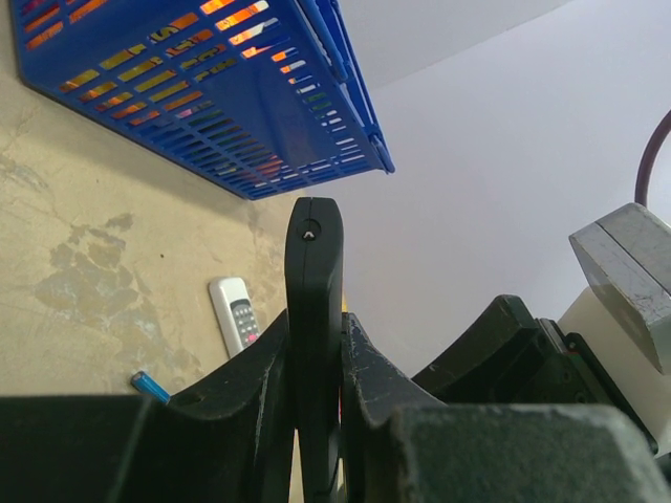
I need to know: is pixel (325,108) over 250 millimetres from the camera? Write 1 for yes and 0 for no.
1
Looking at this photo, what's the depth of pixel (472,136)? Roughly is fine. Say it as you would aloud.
eight hundred forty-five millimetres
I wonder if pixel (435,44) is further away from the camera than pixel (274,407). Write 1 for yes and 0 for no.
1
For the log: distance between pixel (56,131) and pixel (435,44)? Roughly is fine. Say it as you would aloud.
seven hundred fifty-five millimetres
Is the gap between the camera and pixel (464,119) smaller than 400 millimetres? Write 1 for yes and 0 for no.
0
